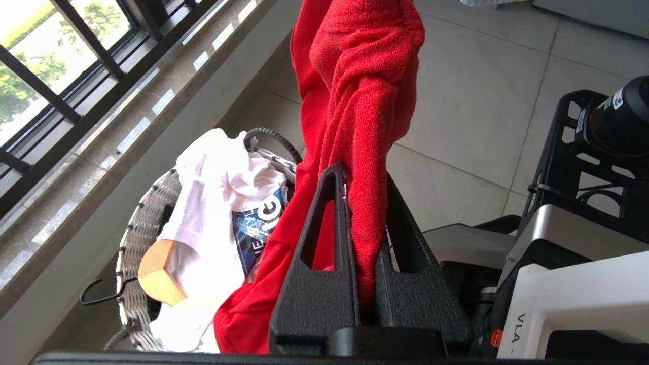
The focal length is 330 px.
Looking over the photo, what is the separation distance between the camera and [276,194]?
58.0 centimetres

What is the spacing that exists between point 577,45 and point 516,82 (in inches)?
12.49

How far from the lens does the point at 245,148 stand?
1.931 feet

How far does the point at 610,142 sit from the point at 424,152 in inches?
22.74

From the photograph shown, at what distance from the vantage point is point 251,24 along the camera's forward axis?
0.904 m

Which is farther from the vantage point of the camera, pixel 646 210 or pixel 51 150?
pixel 51 150

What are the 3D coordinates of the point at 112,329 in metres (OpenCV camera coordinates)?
(-0.526, 0.354, 0.810)

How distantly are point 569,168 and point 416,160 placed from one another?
0.550 m

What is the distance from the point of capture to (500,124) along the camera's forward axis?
1.052 m

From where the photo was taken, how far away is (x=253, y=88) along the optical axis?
1.072 metres

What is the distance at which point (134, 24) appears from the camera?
0.775m

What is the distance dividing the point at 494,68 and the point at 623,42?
1.676 feet

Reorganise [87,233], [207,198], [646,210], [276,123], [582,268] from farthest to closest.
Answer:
[276,123], [87,233], [207,198], [646,210], [582,268]

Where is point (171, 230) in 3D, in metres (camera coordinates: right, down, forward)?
(-0.257, 0.072, 0.552)

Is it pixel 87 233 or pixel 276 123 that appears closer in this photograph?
pixel 87 233

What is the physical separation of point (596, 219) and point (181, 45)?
3.027ft

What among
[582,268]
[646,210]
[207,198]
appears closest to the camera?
[582,268]

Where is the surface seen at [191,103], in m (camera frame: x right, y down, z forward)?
(-0.334, -0.211, 0.824)

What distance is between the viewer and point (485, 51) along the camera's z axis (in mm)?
1186

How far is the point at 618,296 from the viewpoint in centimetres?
25.2

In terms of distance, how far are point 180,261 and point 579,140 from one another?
651mm

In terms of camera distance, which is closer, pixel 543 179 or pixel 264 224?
pixel 543 179

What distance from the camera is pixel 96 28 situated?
70.8 cm
